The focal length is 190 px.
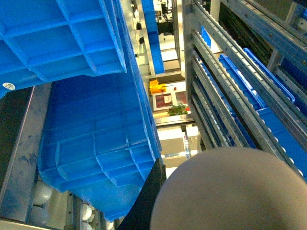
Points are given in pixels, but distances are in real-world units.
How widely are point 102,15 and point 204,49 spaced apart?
901mm

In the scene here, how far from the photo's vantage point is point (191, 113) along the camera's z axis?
53.11 inches

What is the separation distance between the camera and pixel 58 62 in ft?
0.535

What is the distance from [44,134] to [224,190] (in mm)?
299

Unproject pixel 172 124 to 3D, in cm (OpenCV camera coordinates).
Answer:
(10.4, 3.5, 136.9)

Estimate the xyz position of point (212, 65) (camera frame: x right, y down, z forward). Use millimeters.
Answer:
(258, -252, 902)

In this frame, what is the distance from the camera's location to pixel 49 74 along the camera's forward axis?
0.565 ft

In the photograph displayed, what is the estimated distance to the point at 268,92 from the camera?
53.8 cm

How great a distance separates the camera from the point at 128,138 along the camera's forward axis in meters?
0.271

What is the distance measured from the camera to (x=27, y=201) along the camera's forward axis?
235 mm

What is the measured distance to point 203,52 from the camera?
3.157ft

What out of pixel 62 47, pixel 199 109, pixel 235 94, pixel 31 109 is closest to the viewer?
pixel 62 47

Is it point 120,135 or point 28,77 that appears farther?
point 120,135

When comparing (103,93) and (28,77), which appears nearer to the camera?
(28,77)

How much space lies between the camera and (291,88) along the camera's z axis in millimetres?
1138

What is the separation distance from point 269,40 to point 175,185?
0.550 metres

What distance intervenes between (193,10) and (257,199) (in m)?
1.053

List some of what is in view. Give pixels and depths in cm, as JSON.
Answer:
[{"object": "tray", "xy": [110, 139], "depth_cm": 27.4}]
